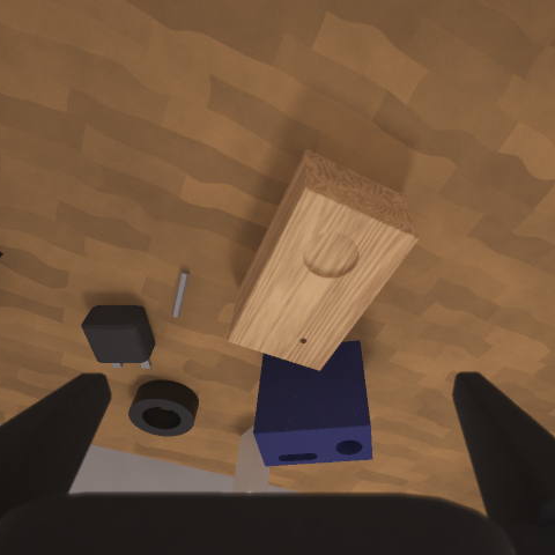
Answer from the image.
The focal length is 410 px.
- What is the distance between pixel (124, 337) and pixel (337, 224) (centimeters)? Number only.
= 17.6
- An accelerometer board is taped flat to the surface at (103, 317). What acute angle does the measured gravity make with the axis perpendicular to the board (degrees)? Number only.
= 90
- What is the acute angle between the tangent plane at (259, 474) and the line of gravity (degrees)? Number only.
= 0
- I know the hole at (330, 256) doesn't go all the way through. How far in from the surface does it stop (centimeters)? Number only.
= 0.4
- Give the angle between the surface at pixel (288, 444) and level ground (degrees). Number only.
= 0
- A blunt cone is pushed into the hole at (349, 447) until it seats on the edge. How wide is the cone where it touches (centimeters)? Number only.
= 1.8
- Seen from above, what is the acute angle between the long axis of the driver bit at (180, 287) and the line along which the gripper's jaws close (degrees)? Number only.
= 69
